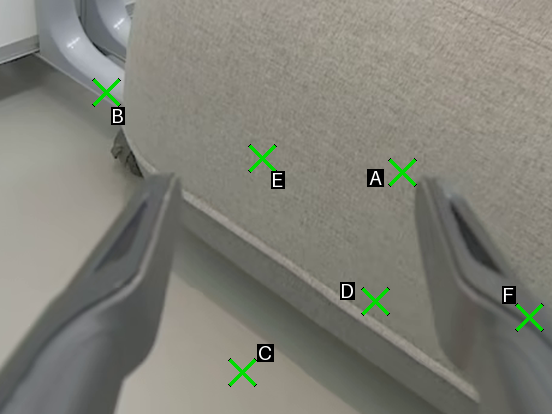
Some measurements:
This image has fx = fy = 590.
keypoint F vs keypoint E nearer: keypoint F
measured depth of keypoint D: 391 millimeters
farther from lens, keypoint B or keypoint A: keypoint B
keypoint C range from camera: 491 millimeters
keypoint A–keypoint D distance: 103 millimeters
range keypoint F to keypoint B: 596 millimeters
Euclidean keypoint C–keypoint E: 199 millimeters
